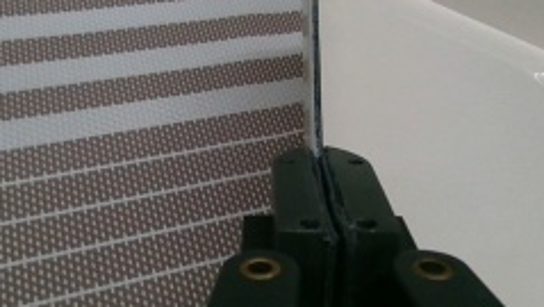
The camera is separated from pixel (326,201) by 8.9 cm.
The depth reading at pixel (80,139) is 15.9 cm.
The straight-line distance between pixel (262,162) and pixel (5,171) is 8.0 cm.
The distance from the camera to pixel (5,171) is 14.9 cm.
